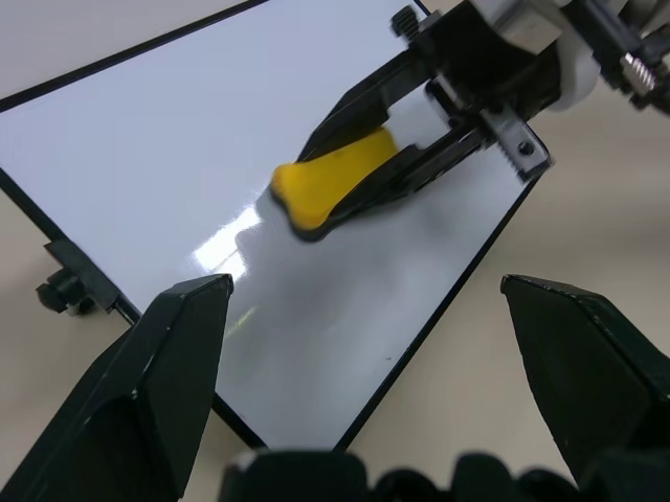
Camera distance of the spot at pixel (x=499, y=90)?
16.6 cm.
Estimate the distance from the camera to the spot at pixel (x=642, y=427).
6.1 cm.
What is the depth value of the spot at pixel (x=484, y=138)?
17.8 cm.
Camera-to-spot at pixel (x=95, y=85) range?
18.8 cm.
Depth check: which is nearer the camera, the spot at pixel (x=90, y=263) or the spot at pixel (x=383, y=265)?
The spot at pixel (x=90, y=263).
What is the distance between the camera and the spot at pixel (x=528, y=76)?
16.4 cm.
